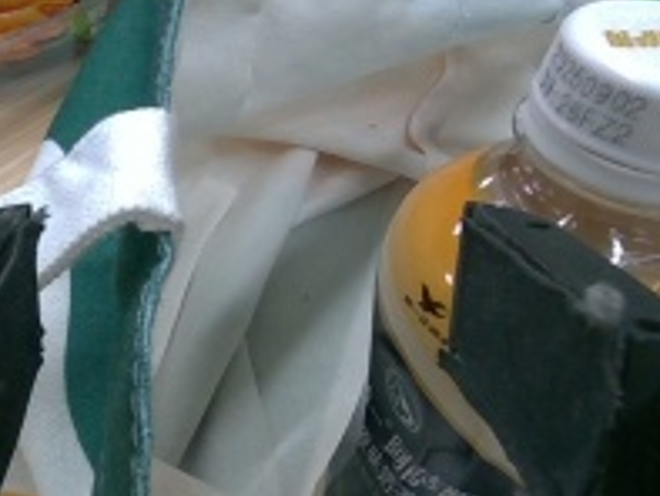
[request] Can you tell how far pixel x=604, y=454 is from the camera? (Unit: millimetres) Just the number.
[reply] 75
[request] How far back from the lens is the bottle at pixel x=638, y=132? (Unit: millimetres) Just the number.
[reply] 104
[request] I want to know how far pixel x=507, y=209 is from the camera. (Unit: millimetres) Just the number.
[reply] 107
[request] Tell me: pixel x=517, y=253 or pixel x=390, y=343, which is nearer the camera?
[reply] pixel x=517, y=253
